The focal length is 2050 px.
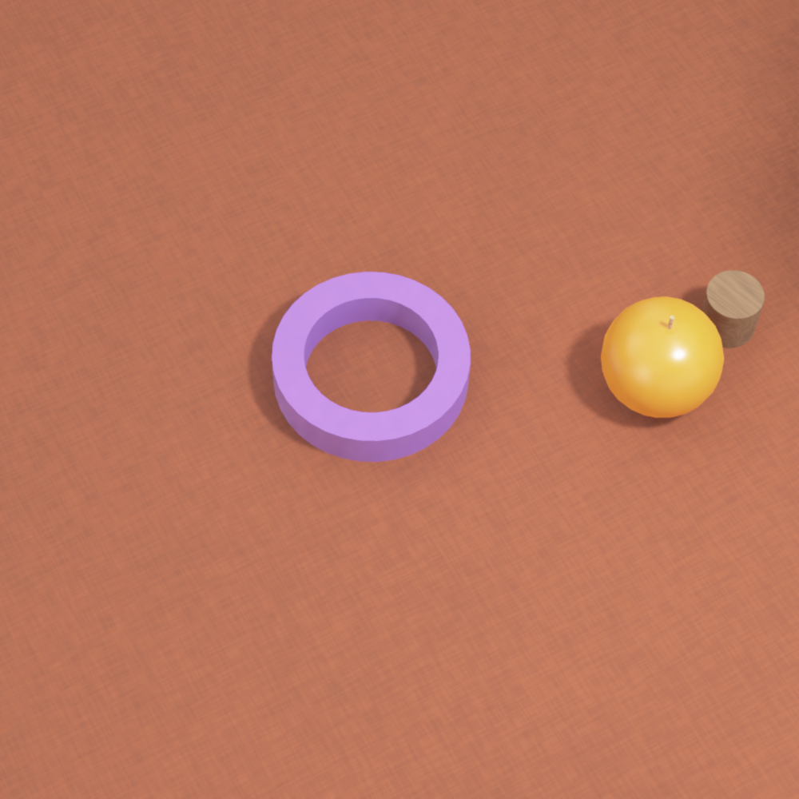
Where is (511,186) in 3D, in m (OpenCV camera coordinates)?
(0.068, -0.129, 1.242)

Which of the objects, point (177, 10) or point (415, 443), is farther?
point (177, 10)

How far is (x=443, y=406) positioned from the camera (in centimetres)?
113.5

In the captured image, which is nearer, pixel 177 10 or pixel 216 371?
pixel 216 371

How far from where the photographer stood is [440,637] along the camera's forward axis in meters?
1.09

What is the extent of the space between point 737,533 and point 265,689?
273mm

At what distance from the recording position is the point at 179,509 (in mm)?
1127

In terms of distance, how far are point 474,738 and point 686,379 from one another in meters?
0.23

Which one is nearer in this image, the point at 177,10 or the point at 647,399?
the point at 647,399

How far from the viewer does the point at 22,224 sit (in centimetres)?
122.1

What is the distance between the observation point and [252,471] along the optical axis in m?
1.14

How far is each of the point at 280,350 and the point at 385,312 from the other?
2.77 inches

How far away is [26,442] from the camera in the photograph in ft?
3.76

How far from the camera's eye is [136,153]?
125.0 cm

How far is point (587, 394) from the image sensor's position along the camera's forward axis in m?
1.17

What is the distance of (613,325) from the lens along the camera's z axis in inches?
44.84

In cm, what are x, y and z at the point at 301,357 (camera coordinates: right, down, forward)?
(-5.5, -2.4, 115.0)

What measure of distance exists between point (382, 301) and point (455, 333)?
4.8cm

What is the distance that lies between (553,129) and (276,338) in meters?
0.24

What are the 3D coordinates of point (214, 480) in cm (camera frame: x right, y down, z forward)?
(-10.3, 4.5, 113.6)

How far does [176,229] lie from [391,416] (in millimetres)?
192
